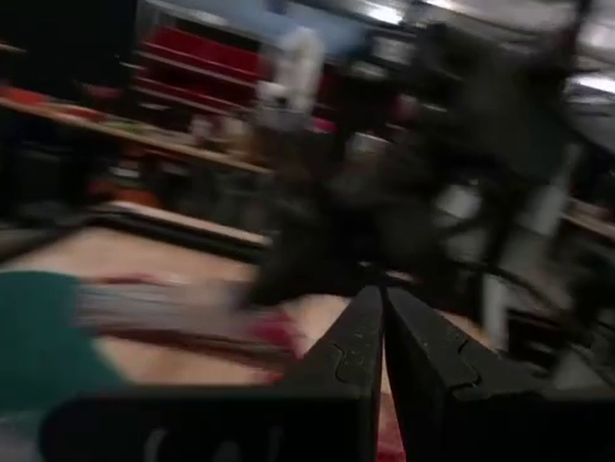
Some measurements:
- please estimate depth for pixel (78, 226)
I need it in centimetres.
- 81.8 centimetres
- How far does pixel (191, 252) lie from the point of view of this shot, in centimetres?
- 85.0 centimetres
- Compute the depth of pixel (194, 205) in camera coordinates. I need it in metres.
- 3.429 metres
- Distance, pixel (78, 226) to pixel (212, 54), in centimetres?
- 368.7 centimetres
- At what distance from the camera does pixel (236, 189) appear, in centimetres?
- 344.0 centimetres
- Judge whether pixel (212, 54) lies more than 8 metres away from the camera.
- No
